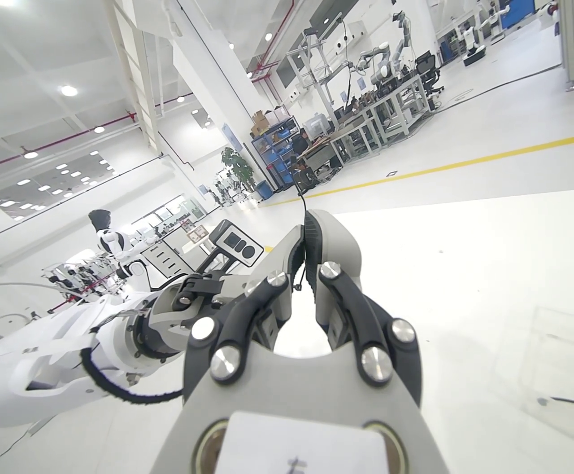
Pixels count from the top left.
Question: As seen in the photo, which lies farther from the camera: the spot at pixel (x=481, y=242) or the spot at pixel (x=446, y=219)? Reply in plain English.
Answer: That's the spot at pixel (x=446, y=219).

Question: What's the straight distance from the spot at pixel (x=93, y=71) over to the spot at pixel (x=467, y=89), in metres? Reply in plain English.
Answer: They're about 8.012 meters apart.

Question: Say the depth of the spot at pixel (x=224, y=334). (Unit: metres) Reply in plain English.
Answer: Close to 0.063 meters.

Question: Find the real distance, not the image one, between the spot at pixel (x=481, y=242) and the spot at pixel (x=224, y=334). (Unit: metres) Reply in plain English.
Answer: The distance is about 0.457 meters.

Question: How much larger is the depth of the spot at pixel (x=93, y=71) than that of the spot at pixel (x=430, y=311), in metres? Reply in plain English.
Answer: Around 4.321 meters deeper.

Question: Estimate how far from the lens the spot at pixel (x=361, y=45) is. (Unit: metres) Reply in plain English.
Answer: 4.623 meters.

Question: Estimate the distance from the camera to the spot at pixel (x=467, y=89). (Unit: metres) Reply in plain English.
Answer: Close to 3.631 meters.

